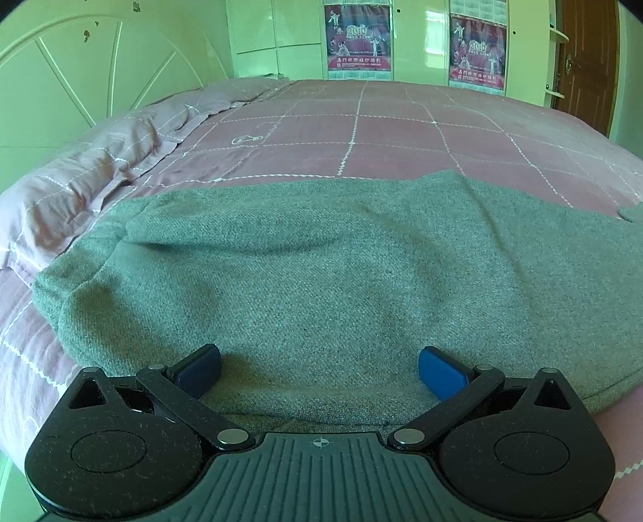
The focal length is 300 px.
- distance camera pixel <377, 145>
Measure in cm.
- 40.1 centimeters
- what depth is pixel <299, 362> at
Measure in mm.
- 137 millimeters
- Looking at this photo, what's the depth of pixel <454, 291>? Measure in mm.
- 166 millimeters
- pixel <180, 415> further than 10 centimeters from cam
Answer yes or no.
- no
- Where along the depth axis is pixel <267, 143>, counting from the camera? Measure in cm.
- 44.2 centimeters
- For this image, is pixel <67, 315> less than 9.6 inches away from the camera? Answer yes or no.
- yes
